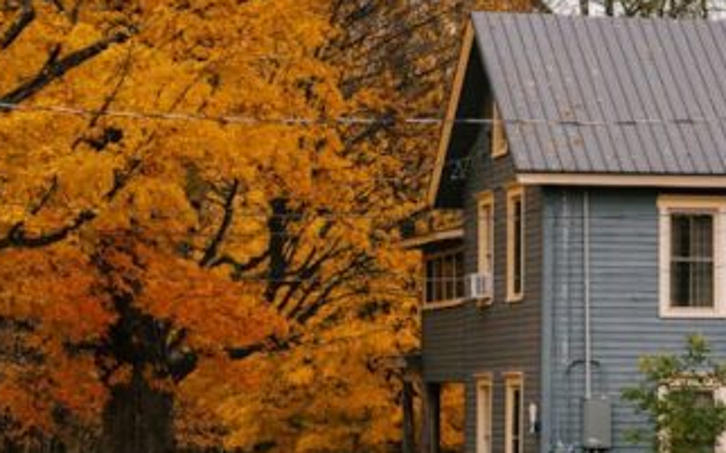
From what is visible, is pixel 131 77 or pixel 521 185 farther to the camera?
pixel 521 185

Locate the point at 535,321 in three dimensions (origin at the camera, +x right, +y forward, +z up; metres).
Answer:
(2.69, 35.84, -1.48)

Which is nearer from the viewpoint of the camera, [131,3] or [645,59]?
[131,3]

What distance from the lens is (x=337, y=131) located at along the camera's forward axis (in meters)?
36.1

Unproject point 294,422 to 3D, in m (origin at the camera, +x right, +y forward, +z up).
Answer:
(-1.35, 45.31, -3.85)

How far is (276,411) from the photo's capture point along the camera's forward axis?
4387 centimetres

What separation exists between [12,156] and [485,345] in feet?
40.6

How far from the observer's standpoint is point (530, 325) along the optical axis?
36.1 metres

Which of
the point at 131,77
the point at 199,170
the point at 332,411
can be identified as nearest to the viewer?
the point at 131,77

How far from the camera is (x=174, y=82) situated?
91.6ft

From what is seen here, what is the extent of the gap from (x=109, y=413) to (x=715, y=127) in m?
11.3

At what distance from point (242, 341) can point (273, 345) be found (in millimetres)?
3435

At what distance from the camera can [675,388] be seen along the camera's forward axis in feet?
113

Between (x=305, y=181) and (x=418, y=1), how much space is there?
32.0 ft

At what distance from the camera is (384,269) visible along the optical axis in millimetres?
41713

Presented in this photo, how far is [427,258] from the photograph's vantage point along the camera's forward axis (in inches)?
1733

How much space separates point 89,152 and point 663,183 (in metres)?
11.0

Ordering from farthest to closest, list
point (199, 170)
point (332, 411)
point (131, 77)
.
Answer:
1. point (332, 411)
2. point (199, 170)
3. point (131, 77)

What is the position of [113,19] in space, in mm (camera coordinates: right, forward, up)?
(-2950, 27245, 2457)

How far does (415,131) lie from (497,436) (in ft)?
30.6

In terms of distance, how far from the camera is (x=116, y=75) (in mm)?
27650

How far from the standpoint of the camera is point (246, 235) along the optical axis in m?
40.7

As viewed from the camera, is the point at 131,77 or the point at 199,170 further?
the point at 199,170
